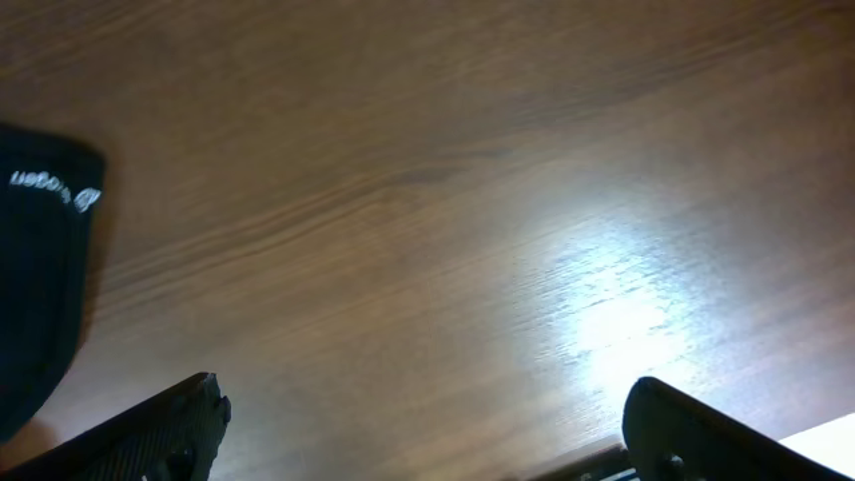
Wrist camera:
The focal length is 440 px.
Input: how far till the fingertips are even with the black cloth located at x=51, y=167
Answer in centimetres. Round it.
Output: 23
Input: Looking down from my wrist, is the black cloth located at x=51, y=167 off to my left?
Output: yes
